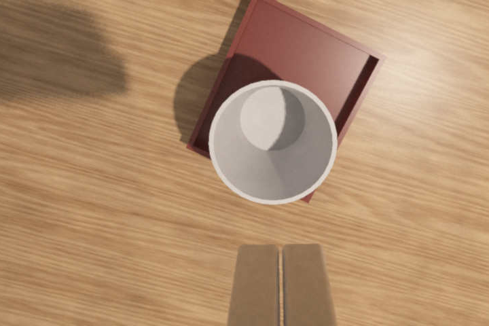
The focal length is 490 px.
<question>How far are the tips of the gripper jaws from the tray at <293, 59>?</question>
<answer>From the fingertips, the distance to the tray at <293, 59> comes to 27.2cm.</answer>
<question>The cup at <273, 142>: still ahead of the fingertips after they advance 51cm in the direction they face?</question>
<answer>no</answer>
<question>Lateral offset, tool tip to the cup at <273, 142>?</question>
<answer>To line the gripper up with the cup at <273, 142>, it needs to move 0.4cm to the left.</answer>
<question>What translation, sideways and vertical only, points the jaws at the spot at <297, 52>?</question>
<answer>The horizontal and vertical correction to target the spot at <297, 52> is 1.6cm to the right and 4.1cm up.</answer>
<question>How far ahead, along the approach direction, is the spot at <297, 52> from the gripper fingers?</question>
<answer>Measured along the approach axis, the fingertips are short of the spot at <297, 52> by 26.9cm.</answer>
